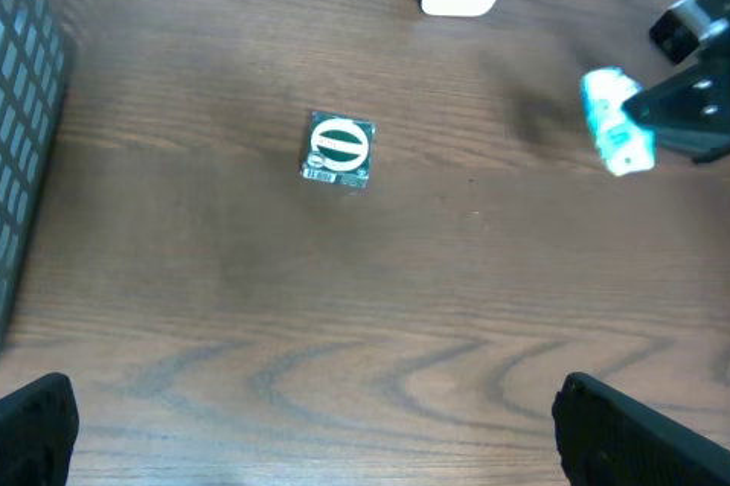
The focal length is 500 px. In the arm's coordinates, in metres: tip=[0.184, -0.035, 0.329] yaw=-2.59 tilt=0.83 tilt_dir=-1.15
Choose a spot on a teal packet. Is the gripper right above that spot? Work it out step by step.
Teal packet: at (336, 165)
Spot straight below the gripper: (247, 413)
Error right in the image ~ 0.071 m
Error up in the image ~ 0.223 m
Image right, in the arm's axes = (cos(yaw), sin(yaw)) = (cos(-2.59), sin(-2.59)) = (-0.852, -0.524)
Image up, in the arm's axes = (-sin(yaw), cos(yaw)) = (0.524, -0.852)
Move = error right * image right + error up * image up = 0.071 * (-0.852, -0.524) + 0.223 * (0.524, -0.852) = (0.056, -0.227) m
New position = tip + move = (0.184, -0.035) + (0.056, -0.227) = (0.240, -0.262) m
Distance to move = sqrt(0.056**2 + (-0.227)**2) = 0.234 m
Lined up (within 0.02 m)? 0.234 >= 0.02, so no
